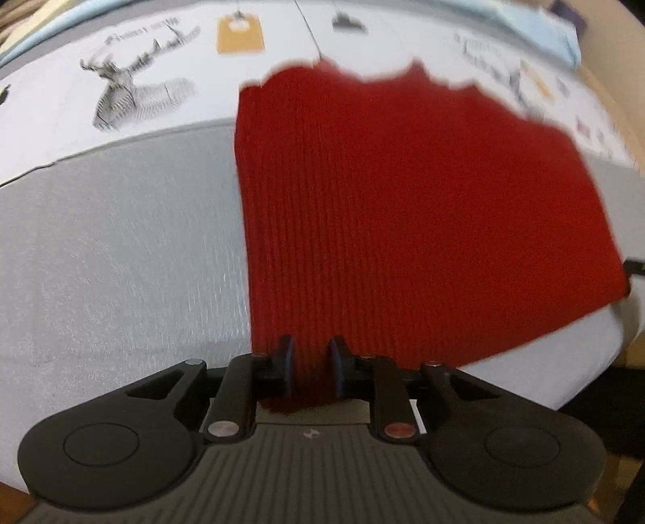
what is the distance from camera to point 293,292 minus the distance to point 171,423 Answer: 116 mm
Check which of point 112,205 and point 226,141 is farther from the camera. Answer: point 226,141
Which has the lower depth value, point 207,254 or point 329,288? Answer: point 329,288
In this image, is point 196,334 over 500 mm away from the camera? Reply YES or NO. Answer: NO
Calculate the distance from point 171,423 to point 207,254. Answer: 176 mm
